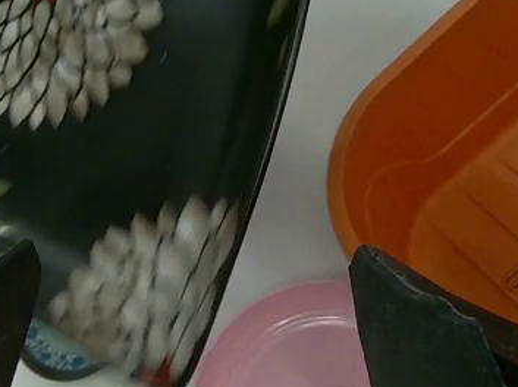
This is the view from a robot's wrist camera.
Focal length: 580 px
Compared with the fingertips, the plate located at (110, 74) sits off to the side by 0.036 m to the left.
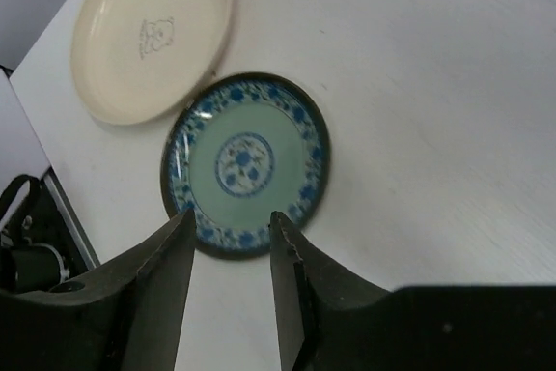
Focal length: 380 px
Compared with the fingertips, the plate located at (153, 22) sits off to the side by 0.090 m to the left.
